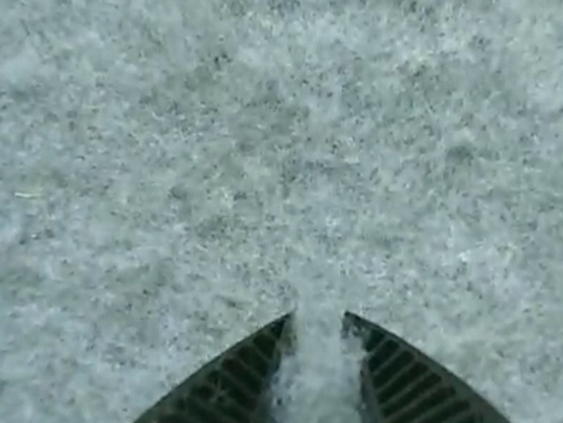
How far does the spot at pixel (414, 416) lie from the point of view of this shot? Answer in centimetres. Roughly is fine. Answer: 10 centimetres
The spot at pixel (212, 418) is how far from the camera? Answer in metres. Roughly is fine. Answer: 0.10 metres
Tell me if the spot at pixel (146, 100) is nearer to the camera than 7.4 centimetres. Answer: no
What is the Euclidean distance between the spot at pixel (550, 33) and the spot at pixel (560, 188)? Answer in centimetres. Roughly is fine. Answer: 3 centimetres
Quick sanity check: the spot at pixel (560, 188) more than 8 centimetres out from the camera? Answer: yes
